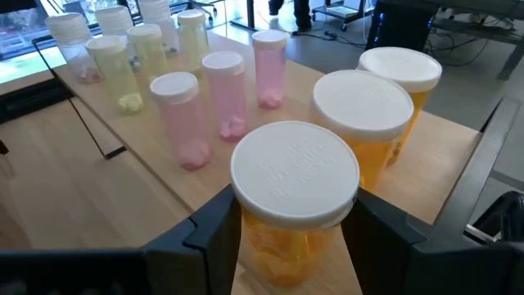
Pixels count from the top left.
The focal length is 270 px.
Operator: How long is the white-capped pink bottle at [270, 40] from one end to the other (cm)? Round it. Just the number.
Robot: 6
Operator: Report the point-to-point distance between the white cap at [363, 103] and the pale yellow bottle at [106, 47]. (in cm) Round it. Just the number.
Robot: 19
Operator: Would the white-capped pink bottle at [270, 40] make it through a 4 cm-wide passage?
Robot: yes
